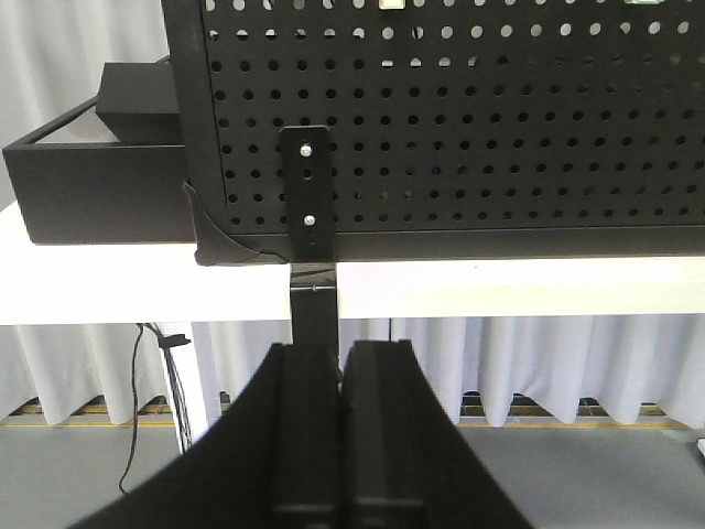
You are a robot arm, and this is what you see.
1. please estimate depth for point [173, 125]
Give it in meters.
0.372 meters.
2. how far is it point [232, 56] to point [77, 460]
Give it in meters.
1.282 meters.
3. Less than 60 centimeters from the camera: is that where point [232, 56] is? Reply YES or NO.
YES.
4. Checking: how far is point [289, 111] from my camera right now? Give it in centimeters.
32.1 centimeters.
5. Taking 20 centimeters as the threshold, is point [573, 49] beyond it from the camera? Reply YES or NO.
YES.
